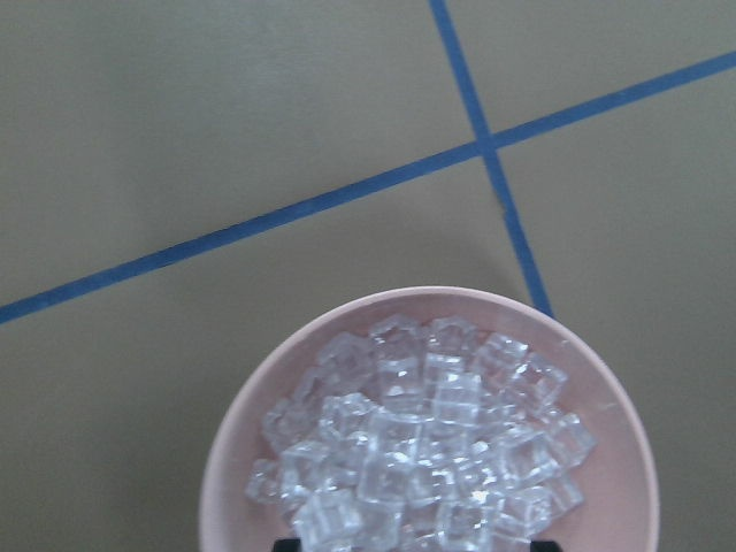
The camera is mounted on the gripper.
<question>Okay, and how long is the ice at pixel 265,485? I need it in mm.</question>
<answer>21 mm</answer>
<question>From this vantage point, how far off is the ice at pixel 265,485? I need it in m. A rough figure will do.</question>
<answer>0.27 m</answer>
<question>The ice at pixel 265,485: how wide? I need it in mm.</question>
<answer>15 mm</answer>
